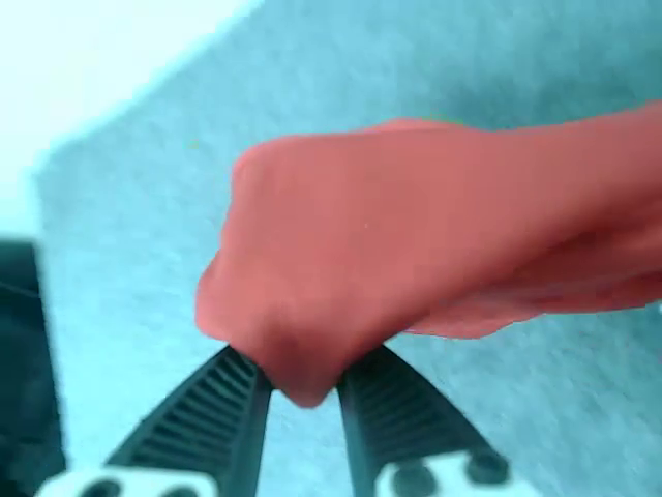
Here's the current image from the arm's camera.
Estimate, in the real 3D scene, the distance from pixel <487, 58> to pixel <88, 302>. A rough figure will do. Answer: About 446 millimetres.
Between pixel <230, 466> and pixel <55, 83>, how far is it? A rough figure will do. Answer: About 501 millimetres.
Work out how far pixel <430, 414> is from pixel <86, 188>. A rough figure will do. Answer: About 530 millimetres.
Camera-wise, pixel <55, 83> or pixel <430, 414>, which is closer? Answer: Pixel <430, 414>.
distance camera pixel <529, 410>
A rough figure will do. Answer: About 292 millimetres.
